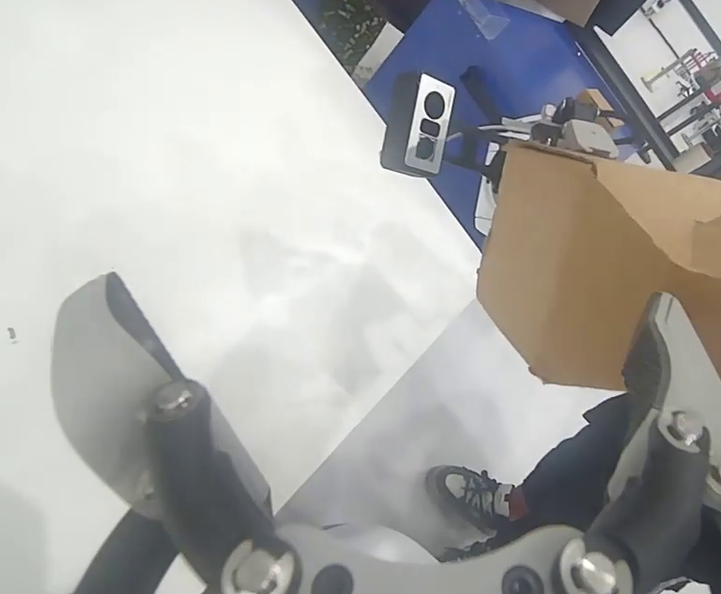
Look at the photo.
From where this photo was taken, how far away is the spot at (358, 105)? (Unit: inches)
Close to 25.6in.
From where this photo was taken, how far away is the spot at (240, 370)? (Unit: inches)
Close to 15.5in.
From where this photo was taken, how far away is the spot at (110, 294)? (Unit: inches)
Close to 3.8in.
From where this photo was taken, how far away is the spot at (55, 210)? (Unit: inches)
Close to 14.7in.
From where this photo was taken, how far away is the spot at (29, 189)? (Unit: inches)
Close to 14.5in.
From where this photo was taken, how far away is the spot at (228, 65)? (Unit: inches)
Close to 21.4in.
